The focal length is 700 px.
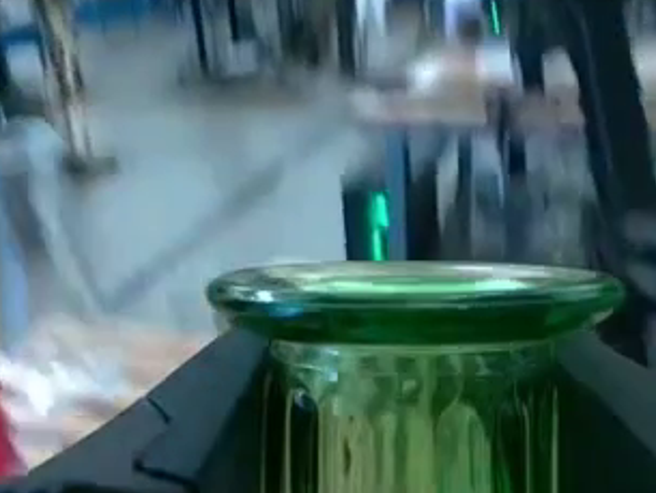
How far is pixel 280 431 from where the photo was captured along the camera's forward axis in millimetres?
84

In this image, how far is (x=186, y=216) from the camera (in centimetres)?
335.0

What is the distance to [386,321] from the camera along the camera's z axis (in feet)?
0.25

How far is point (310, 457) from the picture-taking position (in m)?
0.08

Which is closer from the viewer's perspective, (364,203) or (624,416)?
(624,416)

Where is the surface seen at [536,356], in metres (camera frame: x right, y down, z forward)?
(0.025, 0.013, 0.082)

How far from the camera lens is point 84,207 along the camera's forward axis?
3.57 m

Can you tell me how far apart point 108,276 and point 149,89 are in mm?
3024

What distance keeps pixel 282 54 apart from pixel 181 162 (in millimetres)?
1848

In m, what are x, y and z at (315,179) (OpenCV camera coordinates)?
(-0.066, -0.354, 3.668)

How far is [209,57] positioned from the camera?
18.395 ft

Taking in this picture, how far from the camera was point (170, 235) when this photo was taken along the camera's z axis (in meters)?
3.18

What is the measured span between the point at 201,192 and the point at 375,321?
3634 millimetres

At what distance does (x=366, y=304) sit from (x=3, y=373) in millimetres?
398

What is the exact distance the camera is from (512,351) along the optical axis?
0.08 meters

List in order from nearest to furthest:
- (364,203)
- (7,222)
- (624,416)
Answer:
(624,416) < (7,222) < (364,203)

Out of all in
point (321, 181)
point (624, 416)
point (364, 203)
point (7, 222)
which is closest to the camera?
point (624, 416)

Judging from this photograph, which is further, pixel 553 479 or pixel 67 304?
pixel 67 304

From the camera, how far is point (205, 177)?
12.597 ft

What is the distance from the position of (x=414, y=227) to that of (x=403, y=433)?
73.04 inches

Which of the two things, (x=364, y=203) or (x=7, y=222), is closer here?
(x=7, y=222)

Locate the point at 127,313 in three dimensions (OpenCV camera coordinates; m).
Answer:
(-0.734, 0.243, 2.586)

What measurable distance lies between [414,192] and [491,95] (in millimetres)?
376
